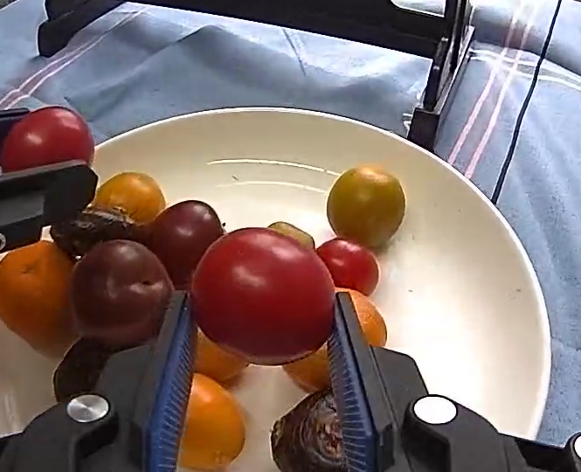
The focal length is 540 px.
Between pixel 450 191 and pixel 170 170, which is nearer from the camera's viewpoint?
pixel 450 191

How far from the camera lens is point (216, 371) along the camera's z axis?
0.200 m

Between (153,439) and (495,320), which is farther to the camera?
(495,320)

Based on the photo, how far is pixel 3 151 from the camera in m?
0.139

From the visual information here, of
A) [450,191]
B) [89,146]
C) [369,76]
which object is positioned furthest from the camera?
[369,76]

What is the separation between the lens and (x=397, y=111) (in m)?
0.355

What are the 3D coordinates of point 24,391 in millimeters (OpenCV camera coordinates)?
(-114, 71, 209)

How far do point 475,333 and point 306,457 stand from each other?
0.308 ft

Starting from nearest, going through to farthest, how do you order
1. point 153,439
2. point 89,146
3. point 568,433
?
point 153,439, point 89,146, point 568,433

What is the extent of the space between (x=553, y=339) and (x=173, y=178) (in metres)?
0.215

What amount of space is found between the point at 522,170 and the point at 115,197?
0.775 feet

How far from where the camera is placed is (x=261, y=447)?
7.85 inches

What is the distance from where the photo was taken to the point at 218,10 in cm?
39.8

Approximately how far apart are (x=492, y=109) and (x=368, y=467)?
33.2cm

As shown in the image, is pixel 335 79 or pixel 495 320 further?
pixel 335 79

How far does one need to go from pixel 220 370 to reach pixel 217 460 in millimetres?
36

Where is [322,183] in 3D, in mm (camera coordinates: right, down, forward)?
(17, -28, 286)

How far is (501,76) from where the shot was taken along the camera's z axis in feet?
1.251

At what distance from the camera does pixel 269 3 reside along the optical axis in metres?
0.379

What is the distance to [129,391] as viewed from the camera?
0.085 metres

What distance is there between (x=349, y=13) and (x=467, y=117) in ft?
0.368

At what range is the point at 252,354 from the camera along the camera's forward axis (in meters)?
0.114

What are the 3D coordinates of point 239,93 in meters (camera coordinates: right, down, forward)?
(-0.036, -0.101, 0.373)
